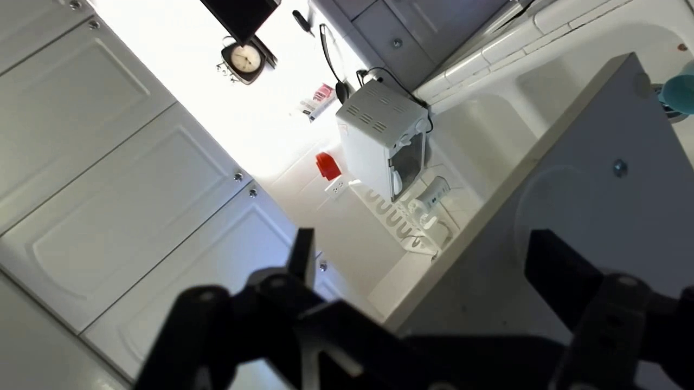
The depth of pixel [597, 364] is eight centimetres.
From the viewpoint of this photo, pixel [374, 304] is one hundred eighty centimetres away.
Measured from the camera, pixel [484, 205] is seventeen centimetres away.
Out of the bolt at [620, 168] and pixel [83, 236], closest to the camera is the bolt at [620, 168].
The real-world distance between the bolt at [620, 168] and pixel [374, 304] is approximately one hundred sixty-nine centimetres.
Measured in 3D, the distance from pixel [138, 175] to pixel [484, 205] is one hundred thirty centimetres.
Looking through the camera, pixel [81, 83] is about one hundred nineteen centimetres away.
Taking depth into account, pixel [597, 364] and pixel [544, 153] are twelve centimetres apart.
